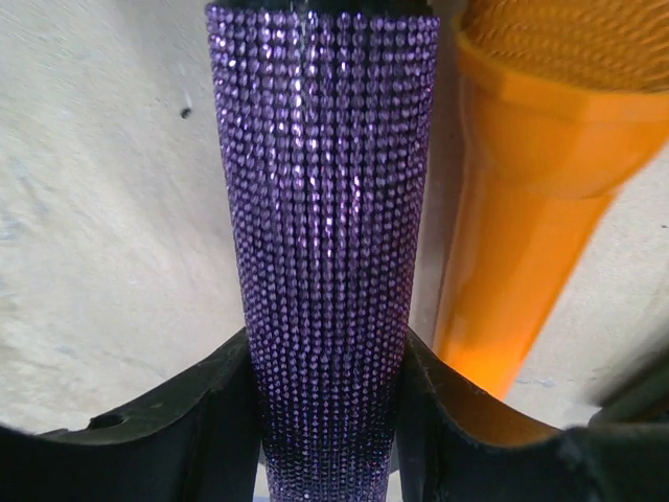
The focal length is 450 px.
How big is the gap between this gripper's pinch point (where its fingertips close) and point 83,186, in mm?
104

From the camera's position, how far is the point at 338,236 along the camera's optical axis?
0.269 ft

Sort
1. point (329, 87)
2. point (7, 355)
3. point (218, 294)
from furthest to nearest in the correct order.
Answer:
point (7, 355) → point (218, 294) → point (329, 87)

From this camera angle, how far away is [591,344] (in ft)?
0.62

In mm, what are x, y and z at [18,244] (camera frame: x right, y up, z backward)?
(-134, 3, -195)

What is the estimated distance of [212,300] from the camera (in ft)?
0.67

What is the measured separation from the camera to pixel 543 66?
9.5 cm

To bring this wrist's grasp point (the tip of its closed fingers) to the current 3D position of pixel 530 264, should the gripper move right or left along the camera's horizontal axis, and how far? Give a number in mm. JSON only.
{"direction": "right", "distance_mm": 57}

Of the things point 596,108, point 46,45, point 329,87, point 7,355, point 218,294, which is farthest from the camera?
point 7,355

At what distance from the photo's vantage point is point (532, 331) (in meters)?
0.15

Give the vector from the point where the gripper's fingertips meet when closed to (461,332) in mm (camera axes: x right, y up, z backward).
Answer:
(45, -3, -6)

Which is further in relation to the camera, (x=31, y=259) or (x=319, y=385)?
(x=31, y=259)

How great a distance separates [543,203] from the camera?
0.372ft

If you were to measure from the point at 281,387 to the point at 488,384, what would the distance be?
103 mm

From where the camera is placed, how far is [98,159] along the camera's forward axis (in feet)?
0.52

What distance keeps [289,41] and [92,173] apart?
123 mm

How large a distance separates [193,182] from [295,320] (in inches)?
3.47

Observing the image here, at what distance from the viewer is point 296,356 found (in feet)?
0.31

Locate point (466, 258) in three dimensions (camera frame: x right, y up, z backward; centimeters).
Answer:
(4.1, -0.2, -13.8)

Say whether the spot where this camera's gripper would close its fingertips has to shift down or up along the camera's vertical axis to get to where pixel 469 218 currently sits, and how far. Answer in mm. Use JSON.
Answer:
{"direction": "up", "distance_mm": 35}

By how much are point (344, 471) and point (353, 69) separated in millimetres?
89

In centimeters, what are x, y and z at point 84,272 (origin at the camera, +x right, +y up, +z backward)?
(-11.1, -1.0, -20.3)

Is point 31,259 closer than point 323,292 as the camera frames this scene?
No

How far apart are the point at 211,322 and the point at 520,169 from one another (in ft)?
0.52

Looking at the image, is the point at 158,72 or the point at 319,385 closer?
the point at 319,385

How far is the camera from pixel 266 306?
93mm
